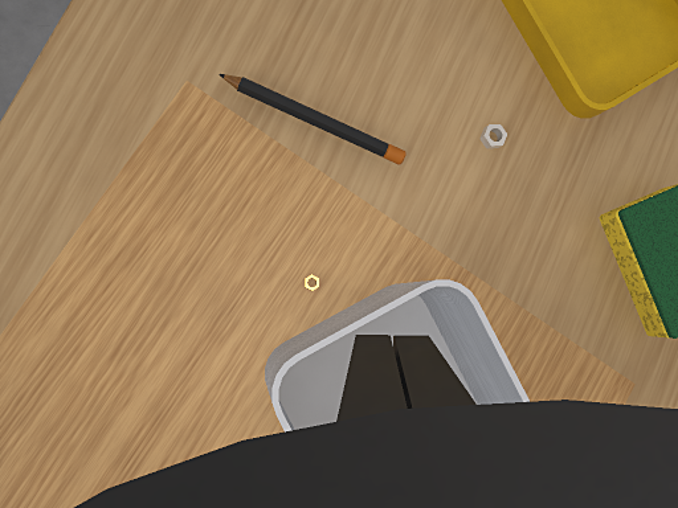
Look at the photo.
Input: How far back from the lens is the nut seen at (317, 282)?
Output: 40.0 centimeters
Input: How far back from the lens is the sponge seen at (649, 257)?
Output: 41.8 centimeters
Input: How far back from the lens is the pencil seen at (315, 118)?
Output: 40.4 centimeters
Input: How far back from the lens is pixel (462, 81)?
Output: 43.6 centimeters
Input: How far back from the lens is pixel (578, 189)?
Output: 44.5 centimeters
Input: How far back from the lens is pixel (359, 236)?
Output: 41.3 centimeters
